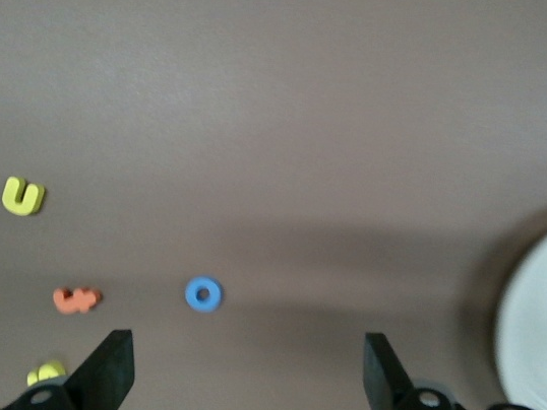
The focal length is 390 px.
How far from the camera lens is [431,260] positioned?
29.2 centimetres

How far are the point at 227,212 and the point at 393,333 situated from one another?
156 millimetres

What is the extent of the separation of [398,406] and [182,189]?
0.219 m

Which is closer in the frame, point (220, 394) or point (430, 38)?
point (430, 38)

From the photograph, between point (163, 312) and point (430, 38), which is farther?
point (163, 312)

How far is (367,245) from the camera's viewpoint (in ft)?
0.958

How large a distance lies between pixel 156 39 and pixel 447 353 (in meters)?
0.319

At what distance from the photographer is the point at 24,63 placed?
279 mm

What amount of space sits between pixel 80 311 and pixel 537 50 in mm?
387

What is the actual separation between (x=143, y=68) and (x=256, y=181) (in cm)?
11.4

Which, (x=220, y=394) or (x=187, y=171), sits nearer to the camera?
(x=187, y=171)

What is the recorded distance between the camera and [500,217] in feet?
0.943

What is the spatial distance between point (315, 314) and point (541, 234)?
178mm

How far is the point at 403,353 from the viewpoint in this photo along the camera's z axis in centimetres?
30.1

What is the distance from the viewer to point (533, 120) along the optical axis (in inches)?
11.00

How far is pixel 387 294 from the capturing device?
0.971 ft

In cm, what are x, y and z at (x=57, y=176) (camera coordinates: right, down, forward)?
(-15.8, -2.1, 28.8)

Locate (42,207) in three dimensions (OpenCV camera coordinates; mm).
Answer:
(-171, 2, 291)

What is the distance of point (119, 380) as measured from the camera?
0.453 feet

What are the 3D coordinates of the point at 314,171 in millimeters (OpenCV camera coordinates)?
(30, -25, 286)

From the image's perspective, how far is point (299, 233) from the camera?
292 millimetres
